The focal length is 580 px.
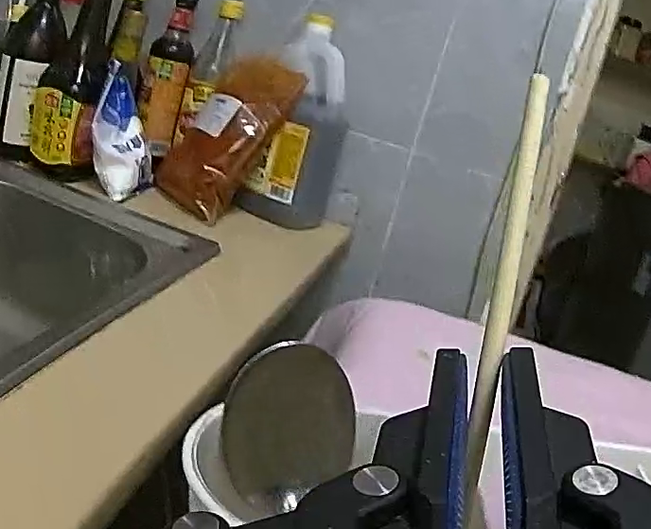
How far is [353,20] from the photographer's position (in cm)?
70.3

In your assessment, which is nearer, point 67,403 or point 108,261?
point 67,403

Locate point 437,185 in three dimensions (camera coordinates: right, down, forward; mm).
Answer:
(144, -102, 735)

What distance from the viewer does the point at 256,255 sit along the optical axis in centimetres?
58.2

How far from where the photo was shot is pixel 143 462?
278 millimetres

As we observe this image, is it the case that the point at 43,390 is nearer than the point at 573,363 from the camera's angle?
Yes

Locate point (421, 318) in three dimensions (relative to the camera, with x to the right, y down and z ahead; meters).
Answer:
(0.083, 0.047, 0.504)

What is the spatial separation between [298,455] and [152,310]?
320mm

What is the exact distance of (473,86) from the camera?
692 mm

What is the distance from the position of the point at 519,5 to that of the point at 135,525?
68.6cm

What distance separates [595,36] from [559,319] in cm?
112.1

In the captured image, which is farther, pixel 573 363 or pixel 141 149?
pixel 141 149

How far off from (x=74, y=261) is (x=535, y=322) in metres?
1.48

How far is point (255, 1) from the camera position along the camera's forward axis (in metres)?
0.73

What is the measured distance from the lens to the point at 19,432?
25.7 centimetres

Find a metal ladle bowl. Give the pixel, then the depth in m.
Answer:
[289, 420], 0.125 m

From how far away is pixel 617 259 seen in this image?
4.206ft

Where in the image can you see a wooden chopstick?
[516, 222]

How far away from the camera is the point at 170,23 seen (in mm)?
711
